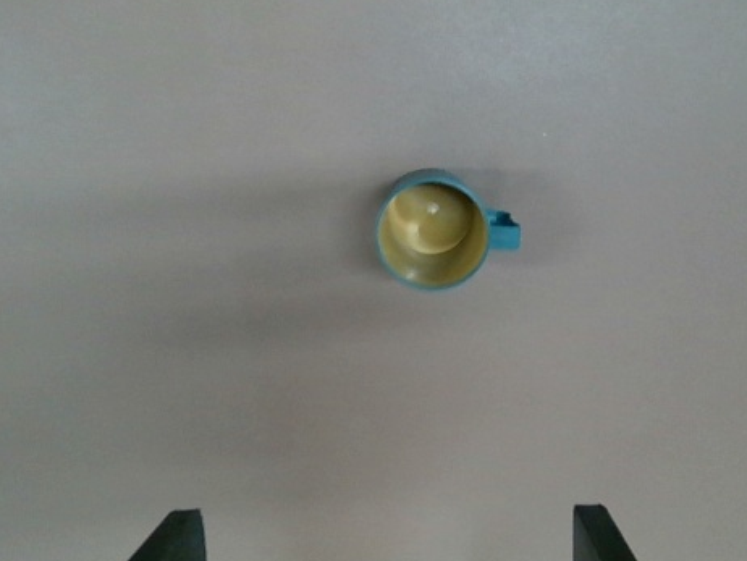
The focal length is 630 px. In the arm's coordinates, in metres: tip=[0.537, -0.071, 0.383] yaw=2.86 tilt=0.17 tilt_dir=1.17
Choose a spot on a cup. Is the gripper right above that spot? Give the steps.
Cup: at (438, 231)
Spot straight below the gripper: (422, 234)
Gap right in the image ≈ 0.014 m
Gap up in the image ≈ 0.002 m
Image right, in the arm's axes = (cos(yaw), sin(yaw)) = (cos(2.86), sin(2.86)) = (-0.961, 0.278)
Image up, in the arm's axes = (-sin(yaw), cos(yaw)) = (-0.278, -0.961)
Move = gap right × image right + gap up × image up = 0.014 × (-0.961, 0.278) + 0.002 × (-0.278, -0.961) = (-0.014, 0.002) m
Goal = tip + move = (0.537, -0.071) + (-0.014, 0.002) = (0.523, -0.069) m
Length of the move = √((-0.014)² + 0.002²) = 0.014 m
Lined up (within 0.02 m)? 0.014 < 0.02, so yes
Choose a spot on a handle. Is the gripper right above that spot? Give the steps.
Handle: at (503, 230)
Spot straight below the gripper: (422, 234)
Gap right in the image ≈ 0.065 m
Gap up in the image ≈ 0.009 m
Image right, in the arm's axes = (cos(yaw), sin(yaw)) = (cos(2.86), sin(2.86)) = (-0.961, 0.278)
Image up, in the arm's axes = (-sin(yaw), cos(yaw)) = (-0.278, -0.961)
Move = gap right × image right + gap up × image up = 0.065 × (-0.961, 0.278) + 0.009 × (-0.278, -0.961) = (-0.065, 0.009) m
Goal = tip + move = (0.537, -0.071) + (-0.065, 0.009) = (0.472, -0.062) m
Length of the move = √((-0.065)² + 0.009²) = 0.066 m
Lined up (within 0.02 m)? 0.066 ≥ 0.02, so no
